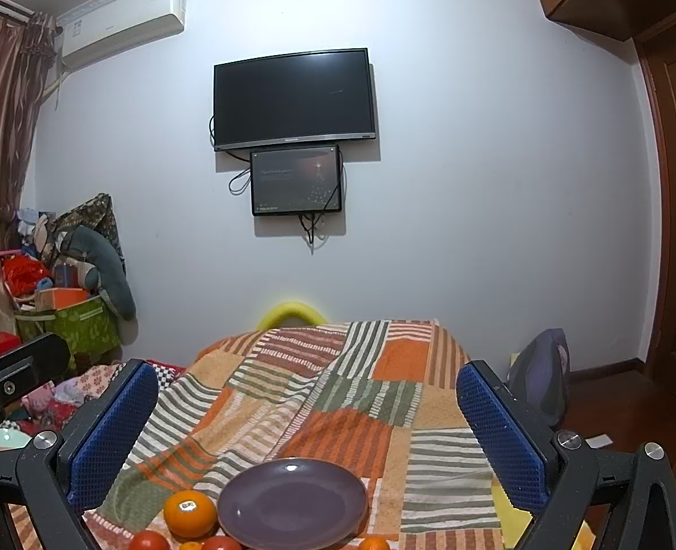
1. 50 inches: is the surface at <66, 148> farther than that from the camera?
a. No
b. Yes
b
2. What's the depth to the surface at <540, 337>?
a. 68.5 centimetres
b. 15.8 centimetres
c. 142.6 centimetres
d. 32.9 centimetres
c
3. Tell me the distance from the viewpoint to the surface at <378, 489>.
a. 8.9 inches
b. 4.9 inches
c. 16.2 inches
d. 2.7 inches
c
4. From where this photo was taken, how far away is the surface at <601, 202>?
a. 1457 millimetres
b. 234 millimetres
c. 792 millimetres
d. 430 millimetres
a
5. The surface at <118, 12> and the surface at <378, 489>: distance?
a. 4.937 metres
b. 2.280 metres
b
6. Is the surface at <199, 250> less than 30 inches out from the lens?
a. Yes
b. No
b
